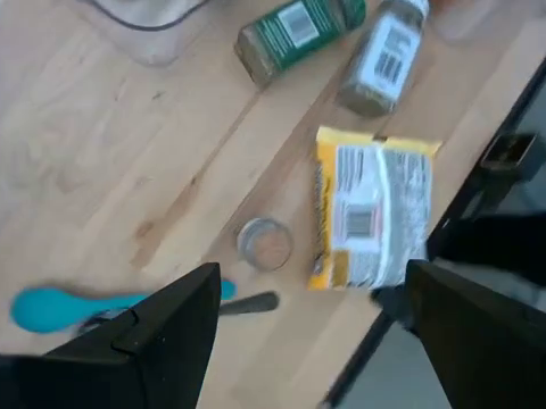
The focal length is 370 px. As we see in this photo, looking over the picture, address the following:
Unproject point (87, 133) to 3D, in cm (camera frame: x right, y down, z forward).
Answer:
(-14.8, -5.6, 29.3)

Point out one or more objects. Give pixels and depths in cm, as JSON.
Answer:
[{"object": "teal spoon", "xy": [81, 307], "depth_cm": 28.9}, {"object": "small round cap", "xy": [265, 241], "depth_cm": 28.1}, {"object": "yellow snack packet", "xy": [372, 222], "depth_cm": 31.9}]

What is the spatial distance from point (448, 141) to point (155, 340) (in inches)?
15.42

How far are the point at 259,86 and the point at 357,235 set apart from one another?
0.511 feet

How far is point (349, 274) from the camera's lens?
12.65 inches

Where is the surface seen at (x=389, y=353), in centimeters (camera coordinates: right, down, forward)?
(12.2, 15.7, 38.2)

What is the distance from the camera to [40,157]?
0.286 metres

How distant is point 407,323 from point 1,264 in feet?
1.210

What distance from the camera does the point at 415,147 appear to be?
1.127ft

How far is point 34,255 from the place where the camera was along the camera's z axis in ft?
0.946

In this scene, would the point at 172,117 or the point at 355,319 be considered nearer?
the point at 172,117

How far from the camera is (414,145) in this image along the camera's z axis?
343 mm

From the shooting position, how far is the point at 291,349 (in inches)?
13.84

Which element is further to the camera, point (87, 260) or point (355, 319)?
point (355, 319)

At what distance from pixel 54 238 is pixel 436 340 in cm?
29.4

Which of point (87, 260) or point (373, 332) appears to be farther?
point (373, 332)

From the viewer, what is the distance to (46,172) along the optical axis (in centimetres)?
28.7

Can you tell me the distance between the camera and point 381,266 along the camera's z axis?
0.319 m
